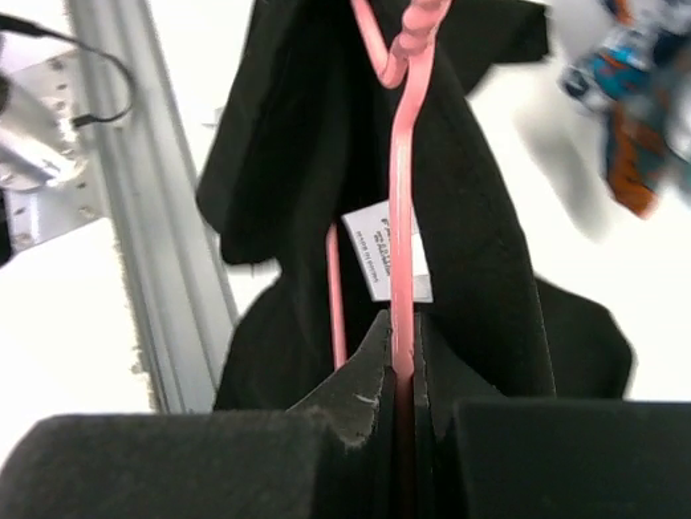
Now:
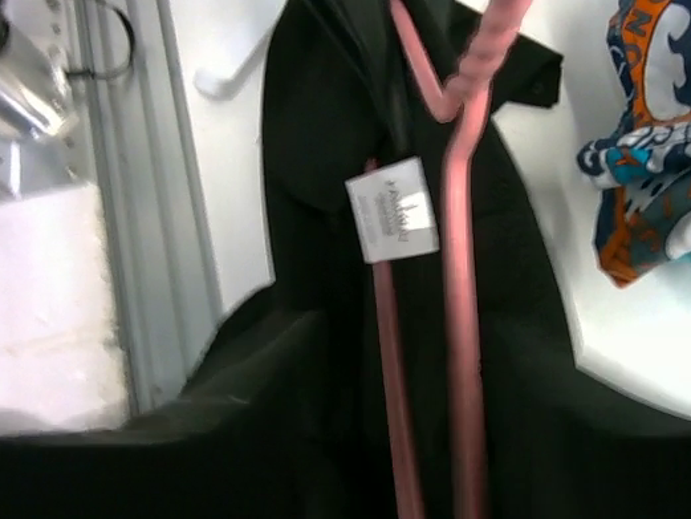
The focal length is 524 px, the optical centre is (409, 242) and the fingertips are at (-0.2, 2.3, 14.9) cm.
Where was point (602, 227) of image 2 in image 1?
[610, 155]
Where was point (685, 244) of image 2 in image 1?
[687, 131]
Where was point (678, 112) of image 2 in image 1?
[663, 7]
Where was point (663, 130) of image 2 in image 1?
[643, 21]
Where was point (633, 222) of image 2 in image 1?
[636, 134]
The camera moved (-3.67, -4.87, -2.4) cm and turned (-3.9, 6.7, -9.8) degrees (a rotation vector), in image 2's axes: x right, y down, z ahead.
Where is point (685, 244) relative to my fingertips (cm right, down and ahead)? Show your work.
In image 1: (687, 131)
Lens distortion: small
With the camera's turn undone = (687, 131) rotated by (3.9, -6.7, 9.8) degrees = (633, 143)
Disparity in y = 143 - 244 = -101 px
Pixels from centre = 143 - 242 = -99 px
Depth = (focal length × move down - pixels from centre × move ahead) / disparity = (524 × (-4.87) - (-99) × (-2.4)) / (-101) = (-2551.88 - 237.6) / (-101) = -2789.48 / (-101) = 27.6 cm
Right of the camera ≈ 14.7 cm
Down from the camera ≈ 0.1 cm
From the fingertips = (right, down, depth) - fingertips = (14.7, 0.1, 27.6) - (-0.2, 2.3, 14.9) = (14.9, -2.2, 12.7) cm
Between the fingers? no
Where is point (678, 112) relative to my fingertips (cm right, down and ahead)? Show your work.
In image 1: (663, 7)
Lens distortion: small
With the camera's turn undone = (663, 7) rotated by (3.9, -6.7, 9.8) degrees = (635, 18)
Disparity in y = 18 - 112 = -94 px
Pixels from centre = 18 - 242 = -224 px
Depth = (focal length × move down - pixels from centre × move ahead) / disparity = (524 × (-4.87) - (-224) × (-2.4)) / (-94) = (-2551.88 - 537.6) / (-94) = -3089.48 / (-94) = 32.9 cm
Right of the camera ≈ 17.1 cm
Down from the camera ≈ -8.3 cm
From the fingertips = (right, down, depth) - fingertips = (17.1, -8.3, 32.9) - (-0.2, 2.3, 14.9) = (17.3, -10.6, 18.0) cm
Between the fingers? no
